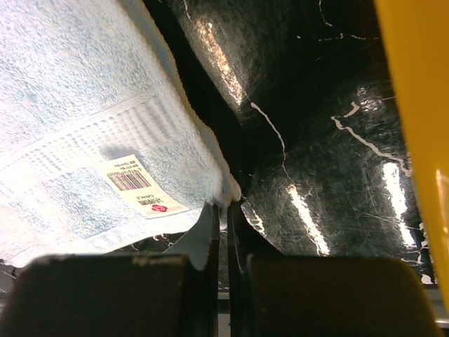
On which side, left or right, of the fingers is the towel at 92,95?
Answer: Left.
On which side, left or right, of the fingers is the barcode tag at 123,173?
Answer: Left.
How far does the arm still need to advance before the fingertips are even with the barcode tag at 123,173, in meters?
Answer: Approximately 0.015 m.
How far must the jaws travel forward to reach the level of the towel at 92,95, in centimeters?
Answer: Approximately 2.3 cm.
